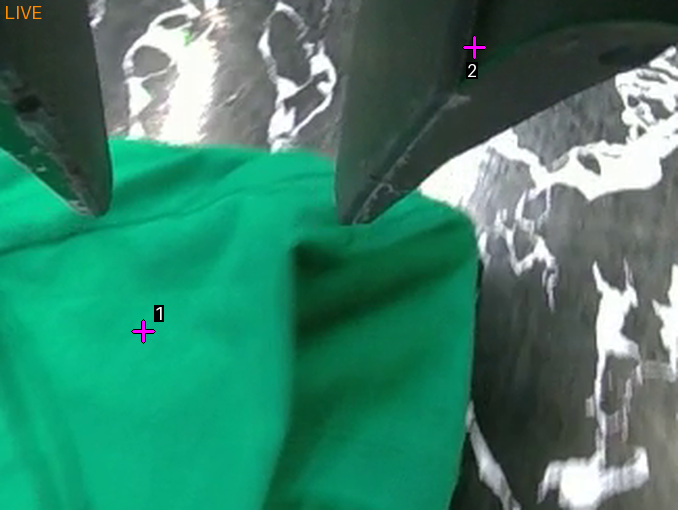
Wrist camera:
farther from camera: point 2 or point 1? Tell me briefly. Probably point 1.
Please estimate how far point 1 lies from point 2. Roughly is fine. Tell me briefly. That's roughly 7 in.
